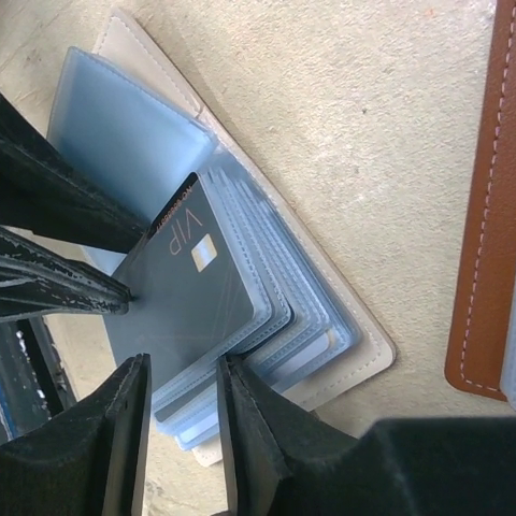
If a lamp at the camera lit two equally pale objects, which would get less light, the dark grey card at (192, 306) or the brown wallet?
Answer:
the dark grey card
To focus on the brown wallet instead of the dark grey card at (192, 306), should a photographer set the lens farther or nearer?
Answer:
nearer
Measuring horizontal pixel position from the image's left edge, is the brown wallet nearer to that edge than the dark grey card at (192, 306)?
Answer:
no
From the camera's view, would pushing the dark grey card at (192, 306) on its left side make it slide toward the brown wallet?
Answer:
yes
